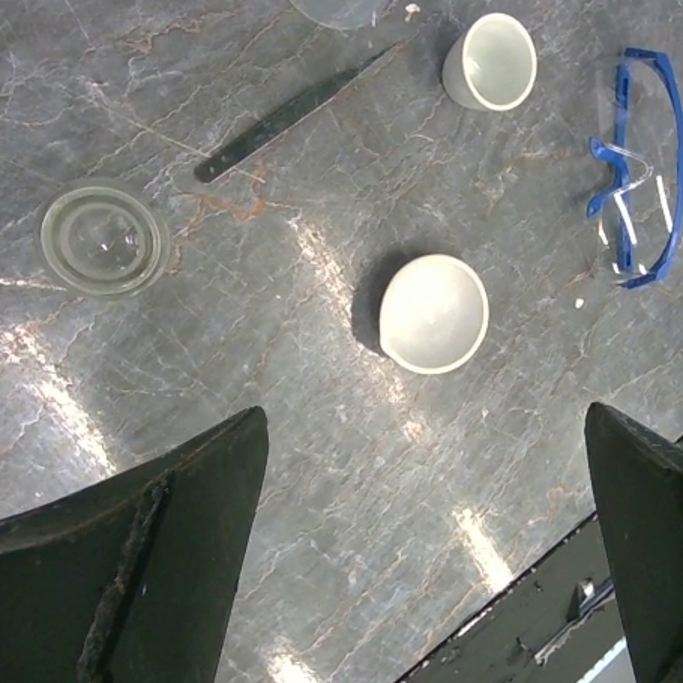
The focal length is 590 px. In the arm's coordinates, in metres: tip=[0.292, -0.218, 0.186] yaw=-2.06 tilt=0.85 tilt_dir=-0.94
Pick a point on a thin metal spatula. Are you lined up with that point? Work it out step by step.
Thin metal spatula: at (264, 131)
Going straight down, the gripper lands at: (278, 338)
Offset right in the picture ≈ -0.005 m
Offset up in the picture ≈ 0.103 m
Picture right, in the arm's axes = (cos(yaw), sin(yaw)) = (cos(-2.06), sin(-2.06)) = (-0.470, -0.883)
Picture up, in the arm's axes = (-sin(yaw), cos(yaw)) = (0.883, -0.470)
Move = offset right × picture right + offset up × picture up = -0.005 × (-0.470, -0.883) + 0.103 × (0.883, -0.470) = (0.093, -0.044) m
Goal = tip + move = (0.292, -0.218) + (0.093, -0.044) = (0.385, -0.262) m
Length of the move = √(0.093² + (-0.044)²) = 0.103 m
Lined up (within 0.02 m)? 0.103 ≥ 0.02, so no
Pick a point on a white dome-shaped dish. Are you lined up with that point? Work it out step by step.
White dome-shaped dish: at (434, 311)
Going straight down, the gripper lands at: (278, 338)
Offset right in the picture ≈ 0.081 m
Offset up in the picture ≈ 0.011 m
Picture right, in the arm's axes = (cos(yaw), sin(yaw)) = (cos(-2.06), sin(-2.06)) = (-0.470, -0.883)
Picture up, in the arm's axes = (-sin(yaw), cos(yaw)) = (0.883, -0.470)
Move = offset right × picture right + offset up × picture up = 0.081 × (-0.470, -0.883) + 0.011 × (0.883, -0.470) = (-0.028, -0.077) m
Goal = tip + move = (0.292, -0.218) + (-0.028, -0.077) = (0.264, -0.295) m
Length of the move = √((-0.028)² + (-0.077)²) = 0.082 m
Lined up (within 0.02 m)? 0.082 ≥ 0.02, so no
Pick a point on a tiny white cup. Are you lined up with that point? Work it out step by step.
Tiny white cup: at (491, 63)
Going straight down, the gripper lands at: (278, 338)
Offset right in the picture ≈ 0.114 m
Offset up in the picture ≈ 0.146 m
Picture right, in the arm's axes = (cos(yaw), sin(yaw)) = (cos(-2.06), sin(-2.06)) = (-0.470, -0.883)
Picture up, in the arm's axes = (-sin(yaw), cos(yaw)) = (0.883, -0.470)
Move = offset right × picture right + offset up × picture up = 0.114 × (-0.470, -0.883) + 0.146 × (0.883, -0.470) = (0.075, -0.169) m
Goal = tip + move = (0.292, -0.218) + (0.075, -0.169) = (0.367, -0.387) m
Length of the move = √(0.075² + (-0.169)²) = 0.185 m
Lined up (within 0.02 m)? 0.185 ≥ 0.02, so no
